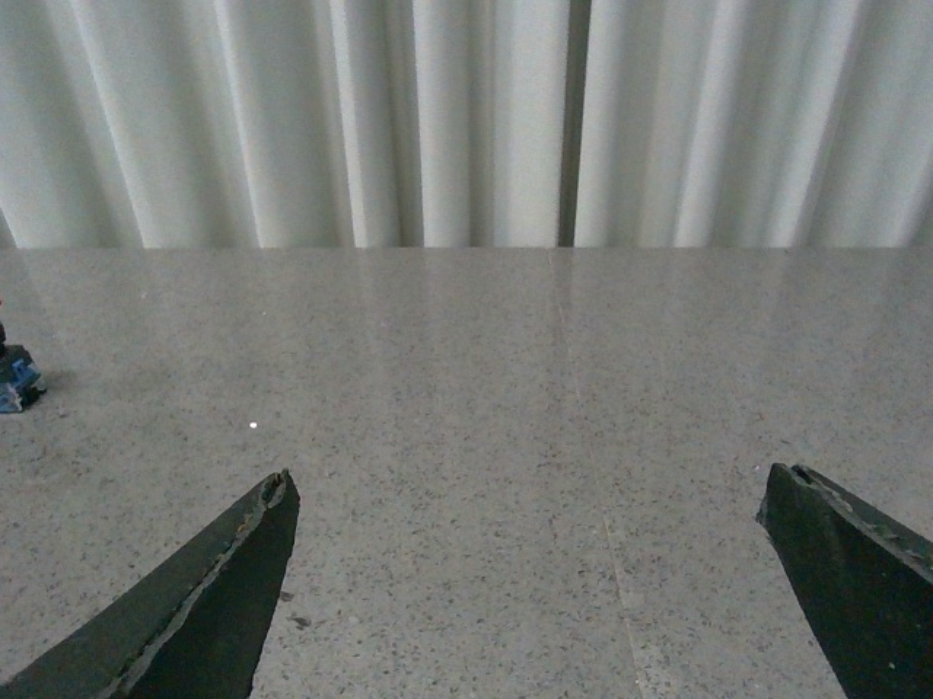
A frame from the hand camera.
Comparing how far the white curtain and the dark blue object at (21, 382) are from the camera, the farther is the white curtain.
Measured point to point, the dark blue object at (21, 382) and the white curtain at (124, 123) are 14.4 inches apart.
